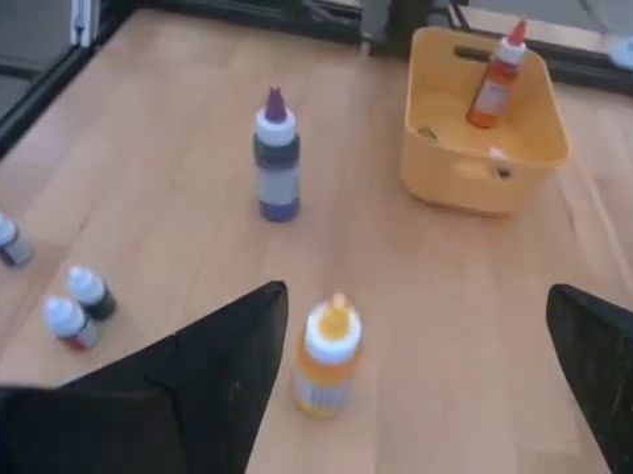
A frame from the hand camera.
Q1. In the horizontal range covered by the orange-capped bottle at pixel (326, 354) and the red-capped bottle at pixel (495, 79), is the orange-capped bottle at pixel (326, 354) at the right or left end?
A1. left

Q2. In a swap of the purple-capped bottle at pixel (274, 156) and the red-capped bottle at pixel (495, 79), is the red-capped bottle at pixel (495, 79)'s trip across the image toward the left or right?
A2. left

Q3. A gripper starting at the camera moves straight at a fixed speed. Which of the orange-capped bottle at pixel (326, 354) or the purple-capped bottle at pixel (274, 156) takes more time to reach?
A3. the purple-capped bottle

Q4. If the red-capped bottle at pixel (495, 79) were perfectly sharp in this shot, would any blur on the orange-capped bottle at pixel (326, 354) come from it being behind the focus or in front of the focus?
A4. in front of the focus

